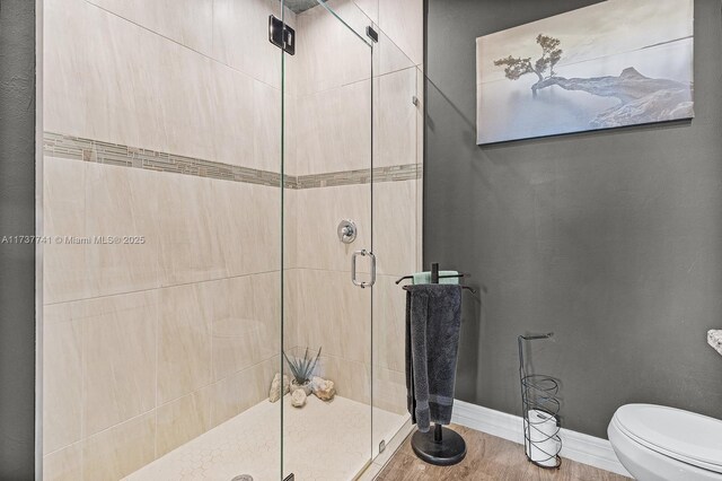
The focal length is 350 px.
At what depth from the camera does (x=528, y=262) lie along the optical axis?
1886 millimetres

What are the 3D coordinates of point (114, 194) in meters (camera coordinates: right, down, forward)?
(-1.00, -0.19, 1.42)

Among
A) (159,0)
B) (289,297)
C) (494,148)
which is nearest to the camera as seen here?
(289,297)

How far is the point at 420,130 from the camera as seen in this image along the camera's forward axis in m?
2.16

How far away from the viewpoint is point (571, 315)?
1783mm

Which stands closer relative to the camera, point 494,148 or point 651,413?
point 651,413

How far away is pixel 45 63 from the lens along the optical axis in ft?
3.83

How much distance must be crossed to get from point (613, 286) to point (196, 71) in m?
2.27

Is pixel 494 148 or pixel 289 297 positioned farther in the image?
pixel 494 148

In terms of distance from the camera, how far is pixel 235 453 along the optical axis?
64.9 inches

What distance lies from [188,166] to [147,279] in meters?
0.56

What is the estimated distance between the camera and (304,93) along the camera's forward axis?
1359 millimetres

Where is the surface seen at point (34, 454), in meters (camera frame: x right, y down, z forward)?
(-1.00, 0.65, 1.07)

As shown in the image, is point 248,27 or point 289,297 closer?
point 289,297

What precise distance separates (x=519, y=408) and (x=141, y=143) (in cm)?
229

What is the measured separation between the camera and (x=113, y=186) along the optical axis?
1.42 m

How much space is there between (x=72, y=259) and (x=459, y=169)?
6.18ft

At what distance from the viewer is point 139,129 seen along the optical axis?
1.50 meters

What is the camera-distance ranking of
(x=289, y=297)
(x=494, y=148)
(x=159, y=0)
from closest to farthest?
(x=289, y=297) → (x=159, y=0) → (x=494, y=148)

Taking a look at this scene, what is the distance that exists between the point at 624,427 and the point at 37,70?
243cm

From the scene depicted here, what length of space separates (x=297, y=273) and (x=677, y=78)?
1.84m

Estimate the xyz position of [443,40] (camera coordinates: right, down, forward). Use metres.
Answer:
(0.50, -1.21, 2.11)

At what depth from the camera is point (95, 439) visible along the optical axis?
1.38m
